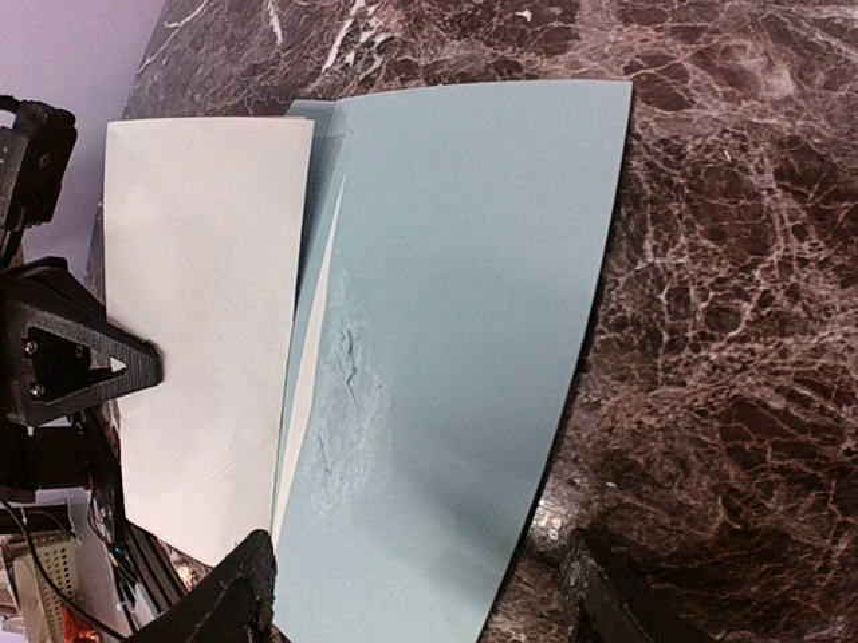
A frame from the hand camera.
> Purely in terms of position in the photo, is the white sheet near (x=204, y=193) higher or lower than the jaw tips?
higher
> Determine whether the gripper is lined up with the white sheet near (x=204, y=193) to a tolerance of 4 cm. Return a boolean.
false
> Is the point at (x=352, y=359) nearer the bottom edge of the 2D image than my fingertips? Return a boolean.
false
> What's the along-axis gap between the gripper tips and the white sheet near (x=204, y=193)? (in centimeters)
9.5 cm
